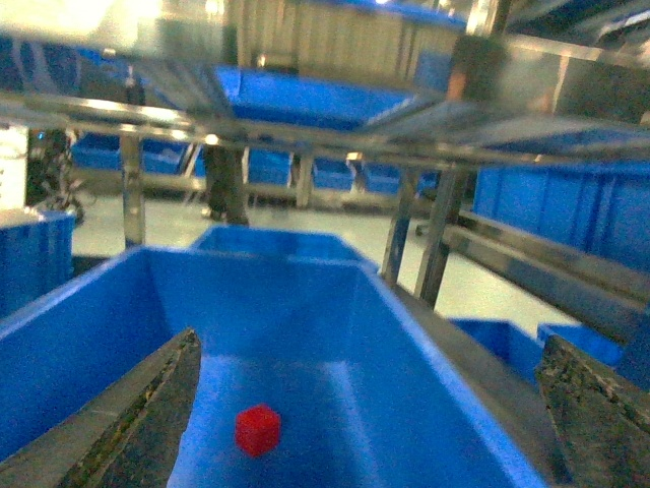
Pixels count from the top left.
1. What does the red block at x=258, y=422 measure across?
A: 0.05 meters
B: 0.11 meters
A
